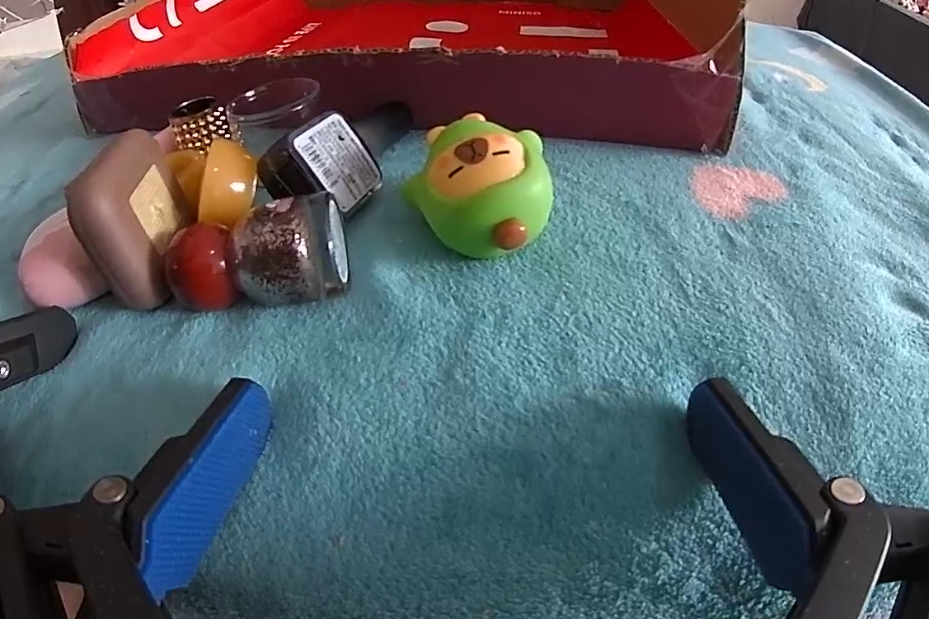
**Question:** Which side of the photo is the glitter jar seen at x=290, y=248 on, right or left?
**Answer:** left

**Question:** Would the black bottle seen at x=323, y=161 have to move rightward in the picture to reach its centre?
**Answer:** yes

